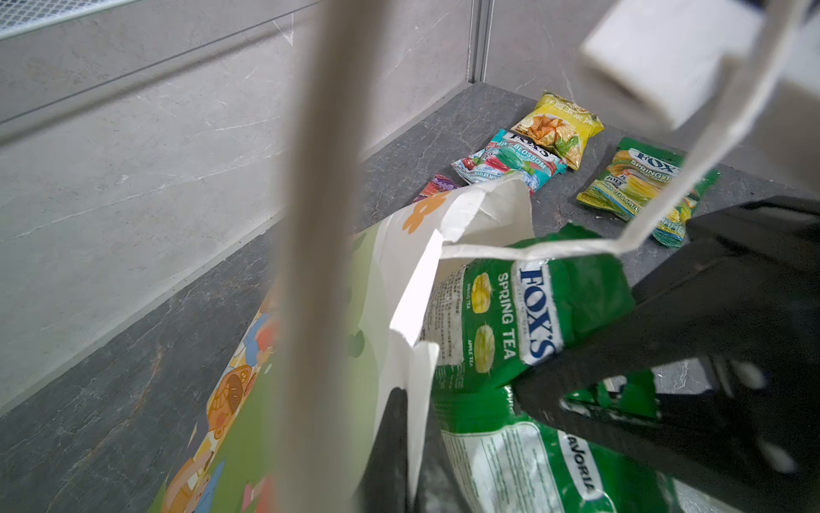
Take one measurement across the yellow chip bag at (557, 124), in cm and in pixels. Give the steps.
True size ≈ 10.3 cm
Edge pixels: (534, 110), (586, 143)
Apparent size = sqrt((586 - 534)^2 + (143 - 110)^2) = 62 px
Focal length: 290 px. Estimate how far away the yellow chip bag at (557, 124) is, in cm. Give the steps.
Depth = focal length * true size / apparent size = 290 * 10.3 / 62 = 48.2 cm
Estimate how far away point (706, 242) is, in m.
0.093
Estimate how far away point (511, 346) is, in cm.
11.4
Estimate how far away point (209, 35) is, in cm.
32.6
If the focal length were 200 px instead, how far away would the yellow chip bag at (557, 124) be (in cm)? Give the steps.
Depth = focal length * true size / apparent size = 200 * 10.3 / 62 = 33.2 cm
